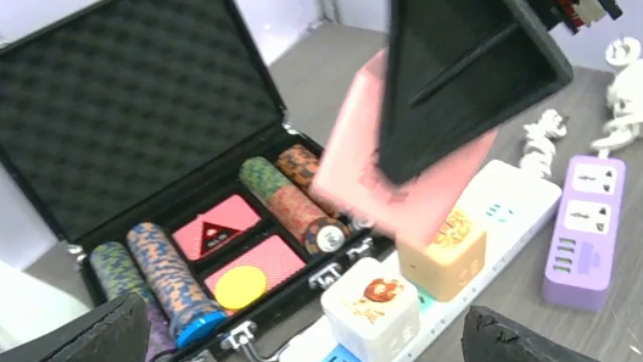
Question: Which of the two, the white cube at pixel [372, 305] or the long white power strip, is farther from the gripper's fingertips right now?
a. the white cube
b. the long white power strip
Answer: b.

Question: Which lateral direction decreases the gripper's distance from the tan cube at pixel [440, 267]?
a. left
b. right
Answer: b.

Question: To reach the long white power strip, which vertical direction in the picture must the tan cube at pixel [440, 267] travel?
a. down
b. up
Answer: b.

